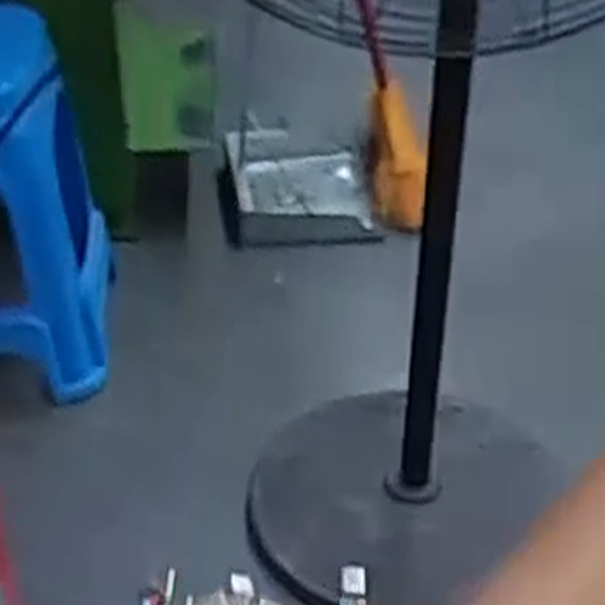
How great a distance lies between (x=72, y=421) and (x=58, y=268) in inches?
8.88

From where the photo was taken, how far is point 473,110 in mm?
1276

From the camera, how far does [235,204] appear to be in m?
2.21

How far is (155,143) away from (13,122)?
0.54 m

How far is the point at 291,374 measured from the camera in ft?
5.88

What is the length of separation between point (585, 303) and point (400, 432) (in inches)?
12.11

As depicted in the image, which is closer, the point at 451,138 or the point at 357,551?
the point at 451,138

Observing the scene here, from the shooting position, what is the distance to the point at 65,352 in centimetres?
174.6

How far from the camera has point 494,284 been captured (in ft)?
5.09

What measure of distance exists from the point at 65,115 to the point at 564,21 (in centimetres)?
91.2

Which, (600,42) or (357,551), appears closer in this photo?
(600,42)

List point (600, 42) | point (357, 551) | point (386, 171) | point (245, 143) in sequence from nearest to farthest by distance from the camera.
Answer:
point (600, 42) < point (357, 551) < point (386, 171) < point (245, 143)

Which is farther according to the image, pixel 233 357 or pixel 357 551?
pixel 233 357

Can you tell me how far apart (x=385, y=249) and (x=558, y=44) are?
0.99 meters

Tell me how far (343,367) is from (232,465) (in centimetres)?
21.9

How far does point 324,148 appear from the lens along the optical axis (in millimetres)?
2381

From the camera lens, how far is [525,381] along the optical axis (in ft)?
5.42

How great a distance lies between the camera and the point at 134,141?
86.22 inches

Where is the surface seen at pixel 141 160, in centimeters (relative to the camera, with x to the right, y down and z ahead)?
(-28.1, -24.5, 217.2)

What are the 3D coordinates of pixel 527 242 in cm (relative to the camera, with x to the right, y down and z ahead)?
(27.4, -7.2, 148.2)

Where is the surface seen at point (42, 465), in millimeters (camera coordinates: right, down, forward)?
(-364, 228, 1703)

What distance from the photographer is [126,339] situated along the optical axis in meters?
1.84

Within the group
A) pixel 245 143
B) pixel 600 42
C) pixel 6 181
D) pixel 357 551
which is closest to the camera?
pixel 600 42
